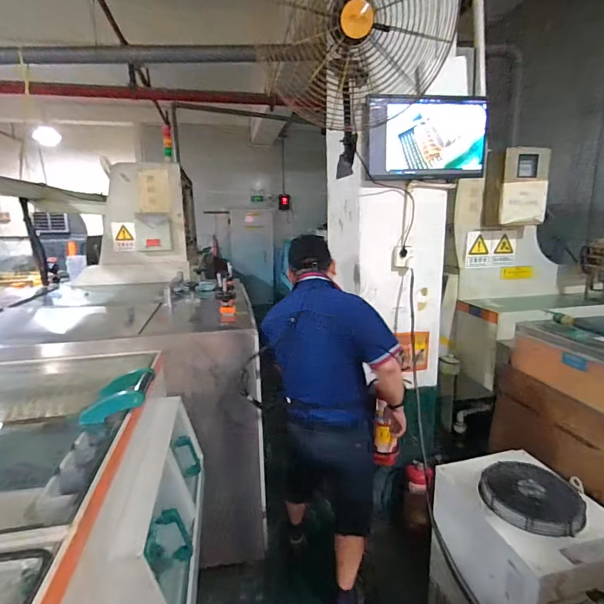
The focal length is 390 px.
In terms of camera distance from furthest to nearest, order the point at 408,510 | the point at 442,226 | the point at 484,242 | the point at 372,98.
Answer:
the point at 484,242 → the point at 408,510 → the point at 442,226 → the point at 372,98

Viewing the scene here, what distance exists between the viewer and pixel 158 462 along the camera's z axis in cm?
111.3

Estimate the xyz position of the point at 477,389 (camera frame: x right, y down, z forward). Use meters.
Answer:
(0.970, 0.483, 2.136)

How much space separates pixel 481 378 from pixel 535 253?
0.801 meters

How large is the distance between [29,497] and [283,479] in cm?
137.8

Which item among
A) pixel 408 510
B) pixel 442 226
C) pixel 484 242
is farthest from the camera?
pixel 484 242

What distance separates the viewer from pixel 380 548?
6.488 feet

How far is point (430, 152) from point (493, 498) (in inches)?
54.02

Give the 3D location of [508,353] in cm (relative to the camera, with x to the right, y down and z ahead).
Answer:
(99.0, 24.7, 185.3)

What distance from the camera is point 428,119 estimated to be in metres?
1.651

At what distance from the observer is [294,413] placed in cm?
152.9

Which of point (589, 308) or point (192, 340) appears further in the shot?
point (589, 308)

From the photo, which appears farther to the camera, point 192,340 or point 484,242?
point 484,242

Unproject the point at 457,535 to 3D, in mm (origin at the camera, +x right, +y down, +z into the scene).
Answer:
(539, 806, 1336)

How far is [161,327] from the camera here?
2.033 m

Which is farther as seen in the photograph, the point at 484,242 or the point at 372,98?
the point at 484,242

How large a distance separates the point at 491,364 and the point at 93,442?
1.813 m

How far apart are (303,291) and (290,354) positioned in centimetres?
25.9

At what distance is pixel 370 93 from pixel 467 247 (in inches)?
41.35

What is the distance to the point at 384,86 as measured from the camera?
1.487 metres

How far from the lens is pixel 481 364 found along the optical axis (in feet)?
6.805

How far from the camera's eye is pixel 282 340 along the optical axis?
1555 mm

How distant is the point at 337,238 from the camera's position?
2118 millimetres
